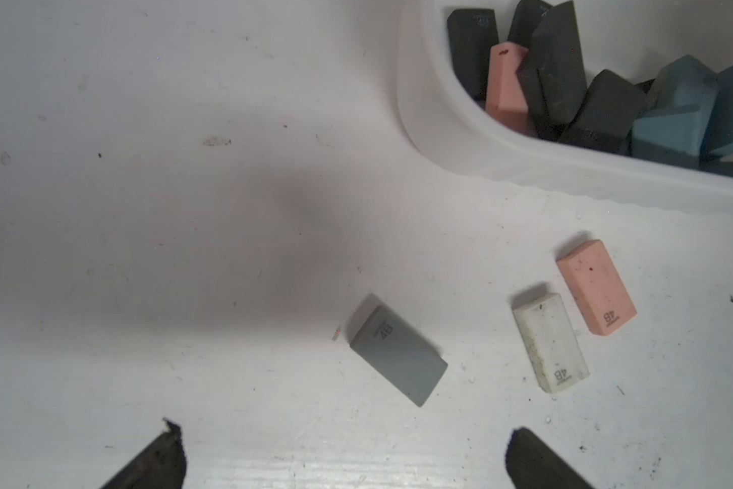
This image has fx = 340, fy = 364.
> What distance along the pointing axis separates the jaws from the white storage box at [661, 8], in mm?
193mm along the approach axis.
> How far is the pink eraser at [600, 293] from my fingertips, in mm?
The fingertips are 170mm from the pink eraser at [600, 293].
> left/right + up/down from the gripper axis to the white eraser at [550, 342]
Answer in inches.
Aligning the claw with the white eraser at [550, 342] in the gripper's frame takes 4.3in right and 1.3in down.
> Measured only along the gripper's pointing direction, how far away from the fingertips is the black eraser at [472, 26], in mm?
Something like 150mm.
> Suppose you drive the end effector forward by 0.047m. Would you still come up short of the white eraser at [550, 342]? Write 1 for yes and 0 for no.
1
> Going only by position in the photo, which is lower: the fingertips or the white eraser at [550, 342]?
In the photo, the fingertips appear lower than the white eraser at [550, 342].
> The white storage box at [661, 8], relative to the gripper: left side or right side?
It's right for the white storage box at [661, 8].
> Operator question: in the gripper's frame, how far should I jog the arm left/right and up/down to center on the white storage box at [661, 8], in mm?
To center the white storage box at [661, 8] on the tool axis, the gripper moves 202mm right and 120mm up.
